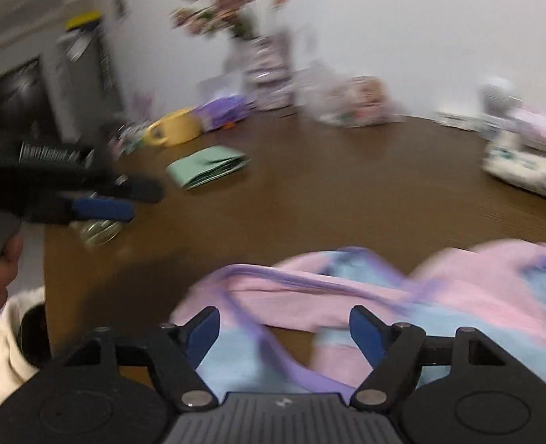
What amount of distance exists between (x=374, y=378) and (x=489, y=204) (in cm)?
31.8

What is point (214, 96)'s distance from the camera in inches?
31.18

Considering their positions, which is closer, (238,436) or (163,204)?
(238,436)

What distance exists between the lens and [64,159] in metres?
0.13

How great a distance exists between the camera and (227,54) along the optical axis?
109.9 cm

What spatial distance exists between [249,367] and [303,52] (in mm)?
891

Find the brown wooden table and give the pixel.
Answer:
(345, 193)

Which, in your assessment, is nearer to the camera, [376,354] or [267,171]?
[376,354]

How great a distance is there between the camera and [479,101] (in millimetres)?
489

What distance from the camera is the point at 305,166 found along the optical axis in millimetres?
440

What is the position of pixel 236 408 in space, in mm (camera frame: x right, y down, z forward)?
(-8, 37, 51)

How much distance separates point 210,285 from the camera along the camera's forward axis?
0.791 ft

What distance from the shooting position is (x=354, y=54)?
0.68 m

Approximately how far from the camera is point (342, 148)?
1.594 feet

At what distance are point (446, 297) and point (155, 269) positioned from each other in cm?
26.2

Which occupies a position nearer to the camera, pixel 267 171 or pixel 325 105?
pixel 267 171

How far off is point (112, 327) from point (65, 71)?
10.636 ft

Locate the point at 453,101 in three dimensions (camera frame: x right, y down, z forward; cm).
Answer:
(40.0, -28.1, 54.3)
